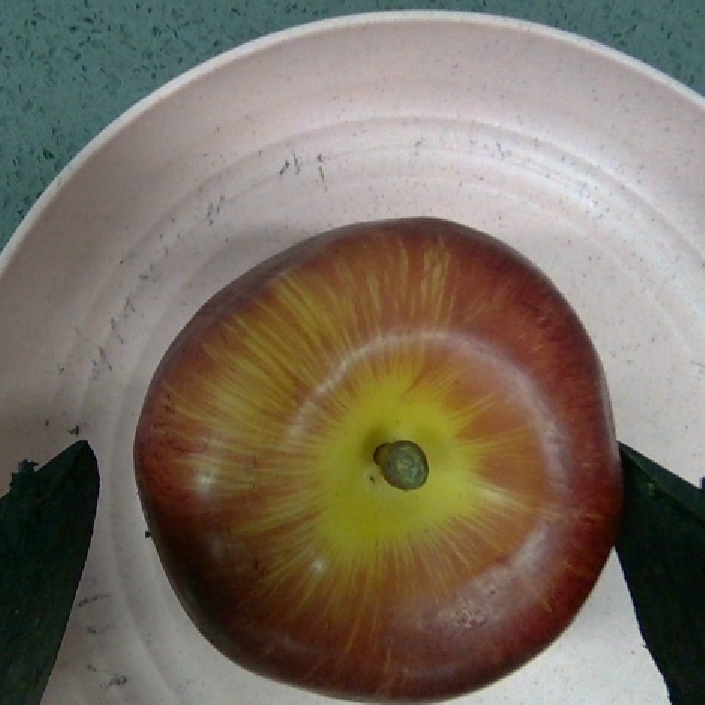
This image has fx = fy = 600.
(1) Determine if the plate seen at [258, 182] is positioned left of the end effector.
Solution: Yes.
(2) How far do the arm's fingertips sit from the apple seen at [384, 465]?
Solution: Approx. 2.3 cm.
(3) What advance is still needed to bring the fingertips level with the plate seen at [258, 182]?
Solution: Approx. 7.2 cm.
